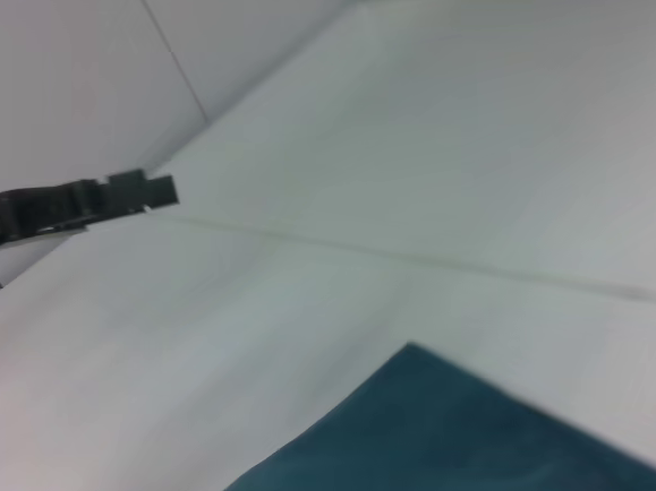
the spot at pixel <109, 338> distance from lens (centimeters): 66.2
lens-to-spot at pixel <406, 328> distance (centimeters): 50.6
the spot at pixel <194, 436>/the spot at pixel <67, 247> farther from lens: spot at pixel <67, 247>
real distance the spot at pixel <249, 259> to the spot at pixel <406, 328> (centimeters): 21.8
